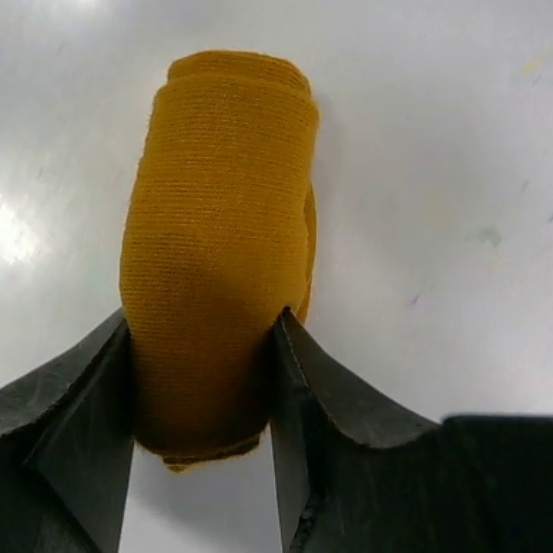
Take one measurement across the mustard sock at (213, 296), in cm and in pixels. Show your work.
Actual span ≈ 9.0 cm
Edges: (195, 462), (240, 52)
Span in pixels = √((240 − 195)² + (462 − 52)²) = 412 px
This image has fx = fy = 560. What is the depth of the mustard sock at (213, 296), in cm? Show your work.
Distance from the camera = focal length × actual span / span in pixels = 560 × 9.0 / 412 = 12.2 cm
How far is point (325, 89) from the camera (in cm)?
16.1
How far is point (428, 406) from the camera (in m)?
0.17
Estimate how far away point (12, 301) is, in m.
0.16
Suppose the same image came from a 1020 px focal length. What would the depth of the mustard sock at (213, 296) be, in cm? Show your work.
Distance from the camera = focal length × actual span / span in pixels = 1020 × 9.0 / 412 = 22.3 cm
